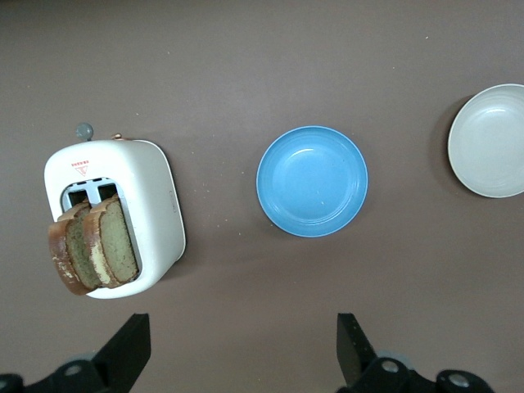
Does the blue plate located at (312, 175) fit in 89 mm of space side to side?
(1) No (2) Yes
1
Please tell me the depth of the toaster located at (92, 169) as seen from the camera.
(1) 49 mm (2) 420 mm (3) 101 mm (4) 205 mm
2
Compute the depth of the blue plate located at (312, 175) in camera coordinates.
(1) 579 mm (2) 195 mm (3) 336 mm (4) 113 mm
1
How far from the camera would you say the brown crust located at (57, 231) is?
(1) 627 mm (2) 368 mm
2
